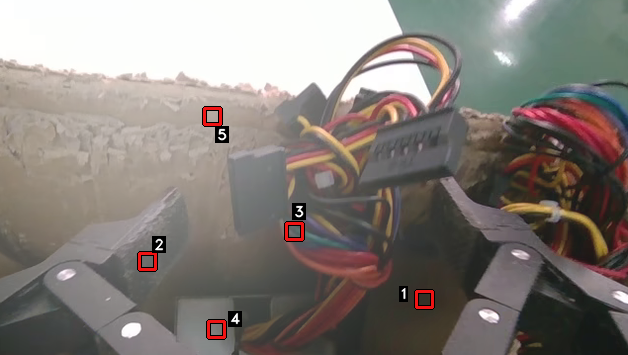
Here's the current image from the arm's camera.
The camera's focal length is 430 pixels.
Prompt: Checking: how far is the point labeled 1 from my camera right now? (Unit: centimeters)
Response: ~18.8 centimeters

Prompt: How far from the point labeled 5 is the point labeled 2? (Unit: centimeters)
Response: ~5.3 centimeters

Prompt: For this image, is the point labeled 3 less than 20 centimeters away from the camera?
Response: Yep

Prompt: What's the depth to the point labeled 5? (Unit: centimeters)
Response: ~14.4 centimeters

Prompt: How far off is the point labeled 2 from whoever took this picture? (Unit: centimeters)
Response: ~11.6 centimeters

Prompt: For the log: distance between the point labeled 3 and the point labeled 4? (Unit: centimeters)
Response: ~10.6 centimeters

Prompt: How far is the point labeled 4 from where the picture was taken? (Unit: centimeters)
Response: ~21.9 centimeters

